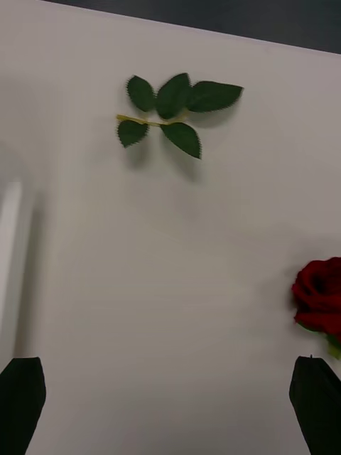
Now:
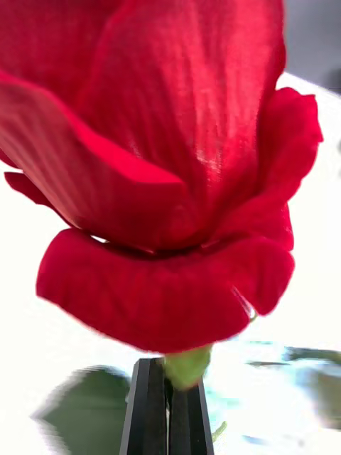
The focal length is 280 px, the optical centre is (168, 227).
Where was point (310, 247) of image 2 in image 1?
out of view
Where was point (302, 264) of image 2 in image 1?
out of view
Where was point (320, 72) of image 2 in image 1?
out of view
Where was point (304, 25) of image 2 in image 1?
out of view
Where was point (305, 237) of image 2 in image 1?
out of view
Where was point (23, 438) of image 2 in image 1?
out of view
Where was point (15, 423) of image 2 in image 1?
out of view
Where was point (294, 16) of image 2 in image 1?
out of view
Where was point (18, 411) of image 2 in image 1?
out of view
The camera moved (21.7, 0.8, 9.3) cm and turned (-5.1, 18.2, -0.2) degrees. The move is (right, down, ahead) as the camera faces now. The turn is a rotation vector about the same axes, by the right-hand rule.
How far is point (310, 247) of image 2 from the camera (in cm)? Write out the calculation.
Same point in image 1: out of view, so can't triangulate
Depth ≈ 42.3 cm
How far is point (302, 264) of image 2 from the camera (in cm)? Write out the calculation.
Same point in image 1: out of view, so can't triangulate
Depth ≈ 41.2 cm
